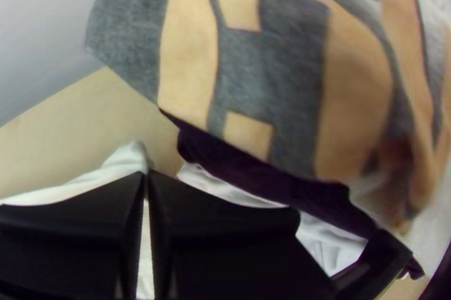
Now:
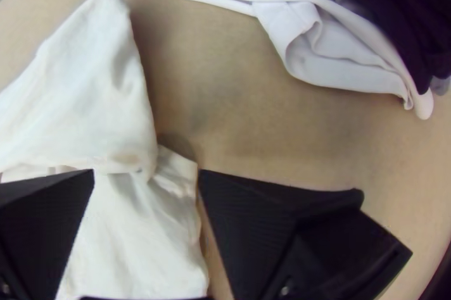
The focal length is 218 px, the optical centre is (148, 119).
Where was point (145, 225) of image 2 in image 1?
out of view
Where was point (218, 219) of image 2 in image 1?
on the gripper
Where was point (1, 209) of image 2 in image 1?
on the gripper
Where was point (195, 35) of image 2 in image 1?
hidden
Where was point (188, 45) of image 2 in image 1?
hidden
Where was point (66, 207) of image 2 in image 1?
on the gripper
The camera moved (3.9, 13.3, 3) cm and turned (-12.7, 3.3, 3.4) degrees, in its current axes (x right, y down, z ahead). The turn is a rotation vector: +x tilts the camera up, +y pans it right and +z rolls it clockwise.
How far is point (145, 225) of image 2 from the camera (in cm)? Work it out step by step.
In image 1: out of view, so can't triangulate
Estimated depth ≈ 14.4 cm
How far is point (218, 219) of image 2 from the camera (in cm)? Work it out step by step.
In image 1: it moves with the camera, so can't triangulate
Estimated depth ≈ 8.8 cm
